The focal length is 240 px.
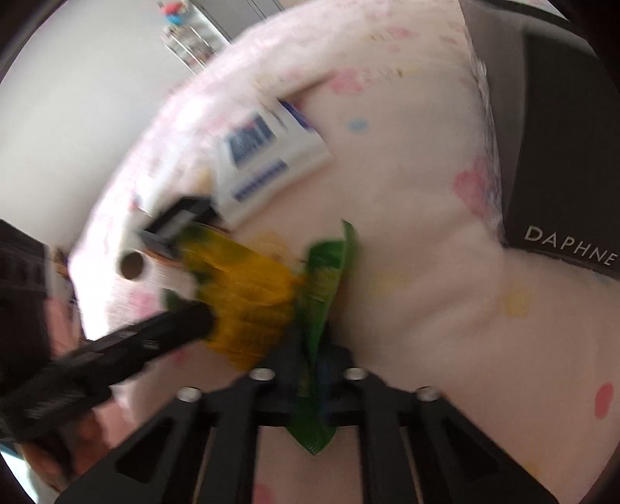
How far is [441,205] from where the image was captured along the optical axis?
111 mm

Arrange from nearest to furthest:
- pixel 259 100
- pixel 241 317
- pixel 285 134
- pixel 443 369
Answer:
pixel 443 369, pixel 241 317, pixel 285 134, pixel 259 100

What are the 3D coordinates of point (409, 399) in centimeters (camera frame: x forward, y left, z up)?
(6.5, -3.4, -4.4)

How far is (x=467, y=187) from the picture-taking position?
0.354 ft

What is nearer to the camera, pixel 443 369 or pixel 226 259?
pixel 443 369

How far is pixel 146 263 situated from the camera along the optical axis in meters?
0.214

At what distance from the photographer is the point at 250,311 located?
10.7cm

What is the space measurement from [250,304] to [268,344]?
0.075ft

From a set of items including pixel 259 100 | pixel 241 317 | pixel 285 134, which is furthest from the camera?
pixel 259 100

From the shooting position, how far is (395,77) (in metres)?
0.168

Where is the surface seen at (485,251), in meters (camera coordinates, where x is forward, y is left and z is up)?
(0.094, -0.089, 0.007)

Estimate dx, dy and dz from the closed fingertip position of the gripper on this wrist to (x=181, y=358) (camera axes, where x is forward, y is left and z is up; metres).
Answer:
(0.015, 0.090, -0.030)

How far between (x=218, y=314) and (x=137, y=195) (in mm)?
354

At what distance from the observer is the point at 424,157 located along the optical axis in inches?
4.90

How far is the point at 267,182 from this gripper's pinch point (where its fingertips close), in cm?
10.4

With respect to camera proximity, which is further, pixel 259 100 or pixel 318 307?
pixel 259 100

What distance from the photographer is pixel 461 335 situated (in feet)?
0.276

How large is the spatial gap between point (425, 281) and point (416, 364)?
3.8 centimetres

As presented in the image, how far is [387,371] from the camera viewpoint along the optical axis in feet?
0.301

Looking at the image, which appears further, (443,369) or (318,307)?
(318,307)

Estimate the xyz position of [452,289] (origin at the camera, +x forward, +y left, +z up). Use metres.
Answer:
(0.094, -0.067, -0.011)

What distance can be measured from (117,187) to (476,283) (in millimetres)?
831

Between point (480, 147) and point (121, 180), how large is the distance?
83.3 cm

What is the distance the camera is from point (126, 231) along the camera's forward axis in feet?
0.924

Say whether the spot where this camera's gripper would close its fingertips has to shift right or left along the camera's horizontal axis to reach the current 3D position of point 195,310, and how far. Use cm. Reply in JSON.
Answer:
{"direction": "left", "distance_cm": 5.6}

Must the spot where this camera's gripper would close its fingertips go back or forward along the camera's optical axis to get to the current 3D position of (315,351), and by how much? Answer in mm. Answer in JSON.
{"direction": "back", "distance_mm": 33}

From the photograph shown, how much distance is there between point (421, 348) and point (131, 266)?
271 mm
